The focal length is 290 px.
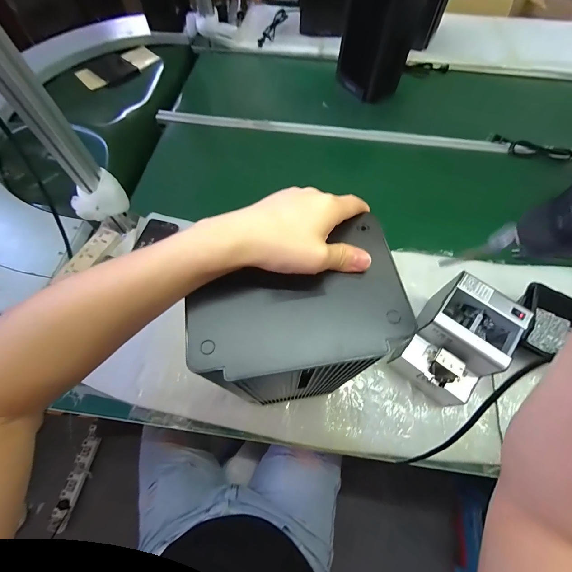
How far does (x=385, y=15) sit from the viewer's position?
814mm

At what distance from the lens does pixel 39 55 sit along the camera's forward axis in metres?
1.107

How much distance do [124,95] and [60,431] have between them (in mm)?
1409

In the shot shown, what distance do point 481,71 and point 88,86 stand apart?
4.660 ft

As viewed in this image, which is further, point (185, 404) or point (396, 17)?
point (396, 17)

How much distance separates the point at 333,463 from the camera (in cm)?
61.2

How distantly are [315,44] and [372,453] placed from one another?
4.481ft

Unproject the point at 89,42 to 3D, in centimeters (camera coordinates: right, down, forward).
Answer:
(-77.9, -96.3, 114.4)

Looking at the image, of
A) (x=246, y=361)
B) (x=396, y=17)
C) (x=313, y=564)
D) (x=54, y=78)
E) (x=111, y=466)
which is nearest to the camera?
(x=246, y=361)

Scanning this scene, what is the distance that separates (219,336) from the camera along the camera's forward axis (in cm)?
23.9

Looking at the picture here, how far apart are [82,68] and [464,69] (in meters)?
1.399

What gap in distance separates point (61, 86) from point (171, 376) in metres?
1.148

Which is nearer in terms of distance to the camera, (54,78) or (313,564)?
(313,564)

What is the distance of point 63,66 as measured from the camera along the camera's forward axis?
102.0cm

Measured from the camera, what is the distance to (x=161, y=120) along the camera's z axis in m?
0.937

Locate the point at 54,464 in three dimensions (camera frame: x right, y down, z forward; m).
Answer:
(-0.997, 0.769, 1.247)

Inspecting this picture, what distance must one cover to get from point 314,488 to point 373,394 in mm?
228

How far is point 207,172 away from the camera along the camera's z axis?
89.0 cm

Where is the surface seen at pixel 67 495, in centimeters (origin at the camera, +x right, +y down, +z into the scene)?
(-83.2, 79.9, 110.2)

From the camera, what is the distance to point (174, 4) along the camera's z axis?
1053 millimetres

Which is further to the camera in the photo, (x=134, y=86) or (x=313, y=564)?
(x=134, y=86)

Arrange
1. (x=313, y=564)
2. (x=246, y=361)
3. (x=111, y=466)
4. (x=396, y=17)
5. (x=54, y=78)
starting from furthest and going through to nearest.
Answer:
(x=111, y=466) → (x=54, y=78) → (x=396, y=17) → (x=313, y=564) → (x=246, y=361)

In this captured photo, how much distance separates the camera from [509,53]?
1.118 metres
